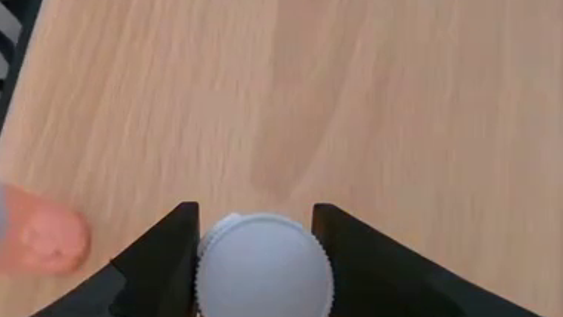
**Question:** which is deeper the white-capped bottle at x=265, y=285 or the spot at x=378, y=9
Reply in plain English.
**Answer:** Of the two, the white-capped bottle at x=265, y=285 and the spot at x=378, y=9, the farther is the spot at x=378, y=9.

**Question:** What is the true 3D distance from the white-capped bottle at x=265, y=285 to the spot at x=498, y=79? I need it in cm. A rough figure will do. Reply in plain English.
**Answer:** Straight-line distance, the white-capped bottle at x=265, y=285 to the spot at x=498, y=79: 12 centimetres.

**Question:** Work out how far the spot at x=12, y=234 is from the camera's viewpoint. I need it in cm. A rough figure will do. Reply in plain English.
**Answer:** In camera coordinates, the spot at x=12, y=234 has a depth of 11 centimetres.

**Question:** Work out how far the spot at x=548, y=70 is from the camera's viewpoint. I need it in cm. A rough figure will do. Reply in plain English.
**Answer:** Seen from the camera, the spot at x=548, y=70 lies at a depth of 17 centimetres.

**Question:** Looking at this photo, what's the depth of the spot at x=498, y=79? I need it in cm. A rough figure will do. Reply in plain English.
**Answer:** The camera's distance to the spot at x=498, y=79 comes out to 17 centimetres.

